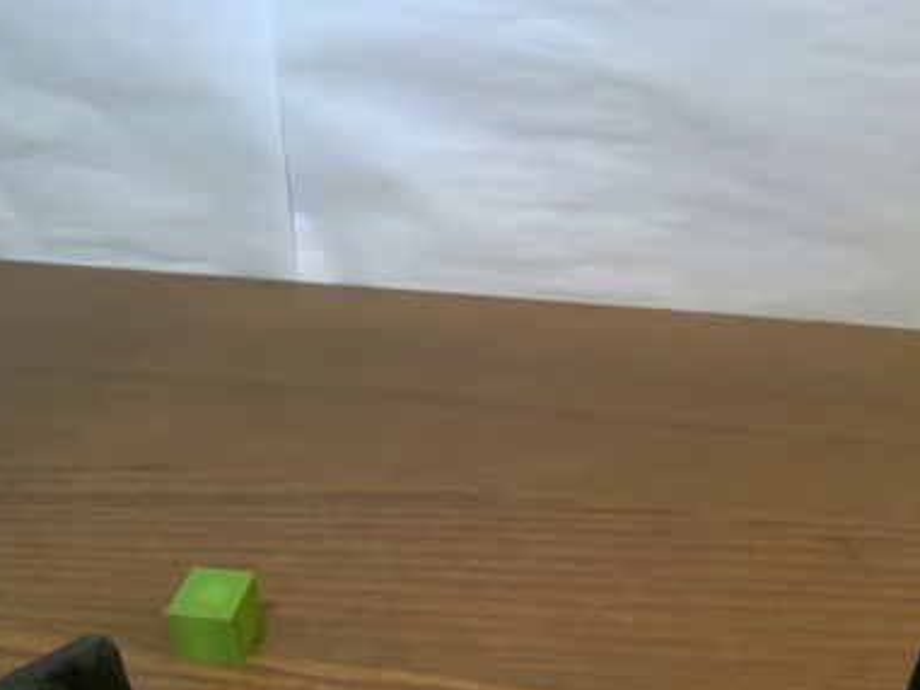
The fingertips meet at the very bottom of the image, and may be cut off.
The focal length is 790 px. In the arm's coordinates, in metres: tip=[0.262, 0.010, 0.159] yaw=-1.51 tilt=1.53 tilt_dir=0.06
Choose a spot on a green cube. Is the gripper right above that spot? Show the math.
Green cube: pixel (213, 611)
Spot straight below the gripper: below the picture
Offset right in the picture ~ -0.112 m
Offset up in the picture ~ 0.156 m
Picture right, in the arm's axes = (cos(yaw), sin(yaw)) = (cos(-1.51), sin(-1.51)) = (0.061, -0.998)
Picture up, in the arm's axes = (-sin(yaw), cos(yaw)) = (0.998, 0.061)
Move = offset right * picture right + offset up * picture up = -0.112 * (0.061, -0.998) + 0.156 * (0.998, 0.061) = (0.149, 0.121) m
New position = tip + move = (0.262, 0.010) + (0.149, 0.121) = (0.411, 0.131) m
Length of the move = sqrt(0.149**2 + 0.121**2) = 0.192 m
Lined up (within 0.02 m)? 0.192 >= 0.02, so no
